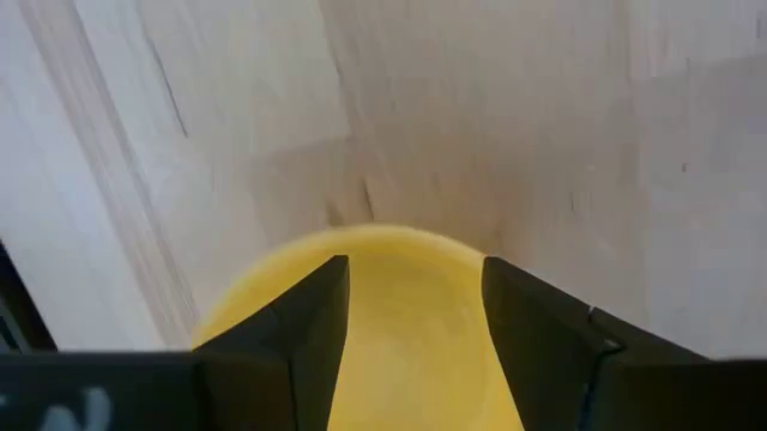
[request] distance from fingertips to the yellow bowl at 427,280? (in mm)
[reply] 47 mm
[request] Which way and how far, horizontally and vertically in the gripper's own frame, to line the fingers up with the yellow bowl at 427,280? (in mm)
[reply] right 7 mm, down 22 mm
